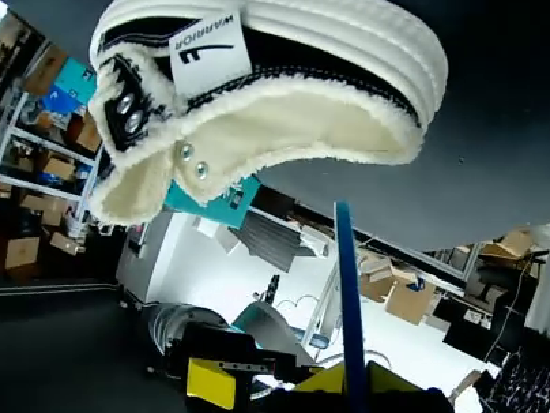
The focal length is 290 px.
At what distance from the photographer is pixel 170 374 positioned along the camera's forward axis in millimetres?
207

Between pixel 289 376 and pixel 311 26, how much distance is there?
28.0 centimetres

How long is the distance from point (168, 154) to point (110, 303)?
447.5cm

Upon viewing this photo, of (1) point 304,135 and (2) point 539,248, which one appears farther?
(2) point 539,248

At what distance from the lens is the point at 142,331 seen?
3624 mm

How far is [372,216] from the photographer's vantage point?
529 mm

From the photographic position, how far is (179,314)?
34.7cm

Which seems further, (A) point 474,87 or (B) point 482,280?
(B) point 482,280

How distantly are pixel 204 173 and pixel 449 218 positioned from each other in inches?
10.87

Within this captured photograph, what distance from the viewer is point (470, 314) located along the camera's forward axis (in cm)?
230.4

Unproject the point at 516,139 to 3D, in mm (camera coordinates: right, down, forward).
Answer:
(125, -43, 112)

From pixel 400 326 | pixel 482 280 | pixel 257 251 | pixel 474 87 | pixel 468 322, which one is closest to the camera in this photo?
pixel 474 87

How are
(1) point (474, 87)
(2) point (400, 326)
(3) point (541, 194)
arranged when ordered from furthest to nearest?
(2) point (400, 326) → (3) point (541, 194) → (1) point (474, 87)

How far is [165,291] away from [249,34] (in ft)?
13.71

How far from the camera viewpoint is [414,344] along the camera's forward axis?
101.55 inches

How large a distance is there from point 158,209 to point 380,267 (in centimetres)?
154.4

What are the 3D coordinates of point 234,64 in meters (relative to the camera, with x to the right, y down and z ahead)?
(-0.019, -0.056, 0.105)

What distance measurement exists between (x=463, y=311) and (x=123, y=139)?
10.485 ft

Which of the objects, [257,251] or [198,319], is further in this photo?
[257,251]

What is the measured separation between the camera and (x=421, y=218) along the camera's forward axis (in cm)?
35.8

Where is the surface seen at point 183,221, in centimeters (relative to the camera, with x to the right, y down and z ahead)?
(-129.4, 16.7, 386.1)

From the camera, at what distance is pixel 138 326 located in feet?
12.02

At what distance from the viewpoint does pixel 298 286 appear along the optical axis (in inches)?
126.84
